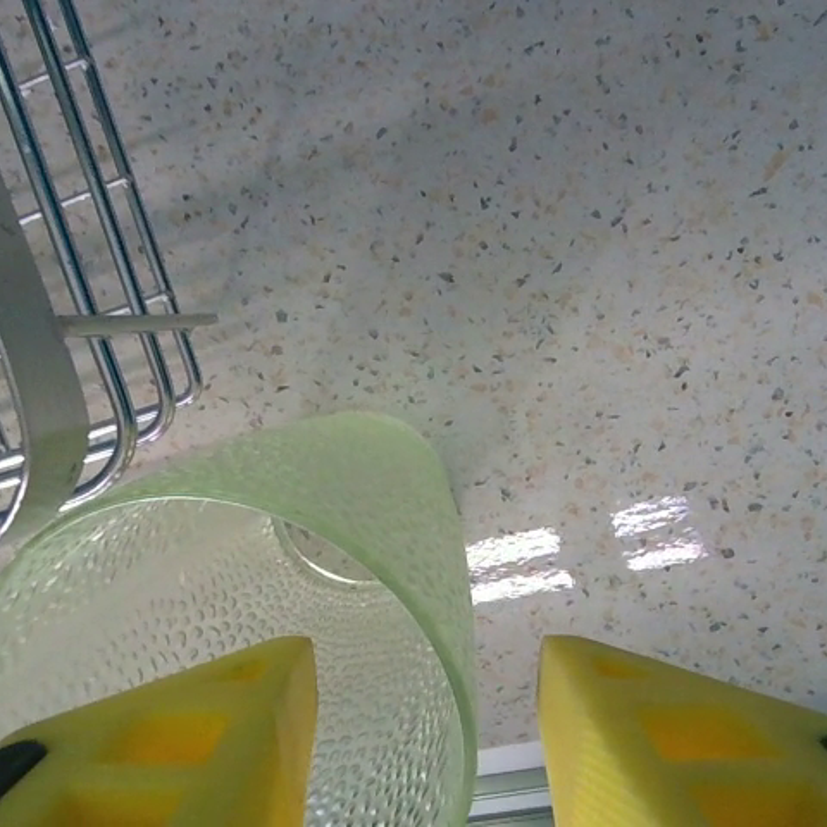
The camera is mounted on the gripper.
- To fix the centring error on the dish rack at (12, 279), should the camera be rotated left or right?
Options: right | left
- left
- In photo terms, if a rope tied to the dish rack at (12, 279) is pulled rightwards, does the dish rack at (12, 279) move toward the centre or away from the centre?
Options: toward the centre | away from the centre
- toward the centre
